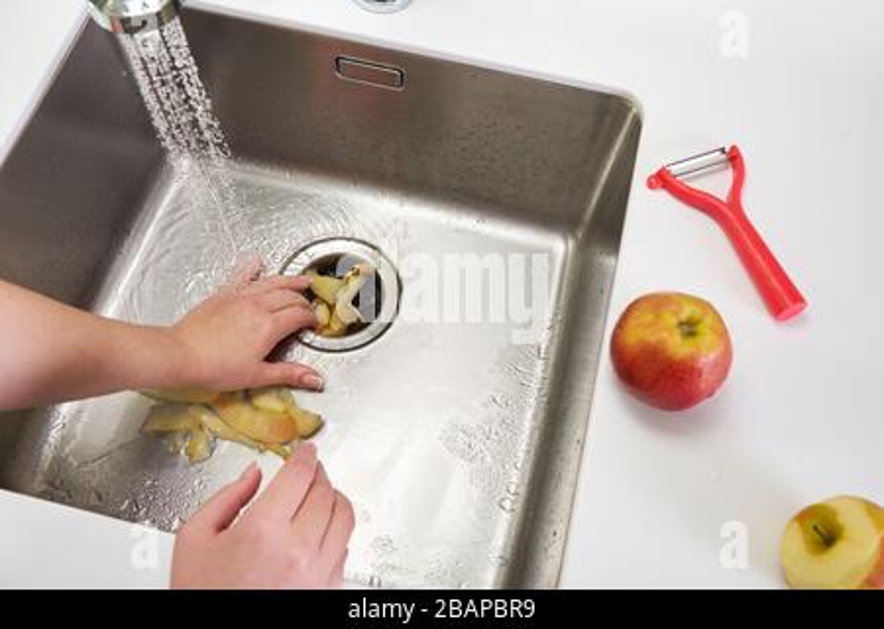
Q1. Check the length of the vegetable peeler.
A. 3.3 inches
B. 5.0 inches
A1. B

Q2. For my lab report, what is the width of the red apple located at 670,350?
A. 1.4 inches
B. 2.9 inches
A2. B

Q3. How far off is the red apple located at 670,350 from whoever took this picture?
A. 30.6 inches
B. 17.5 inches
A3. A

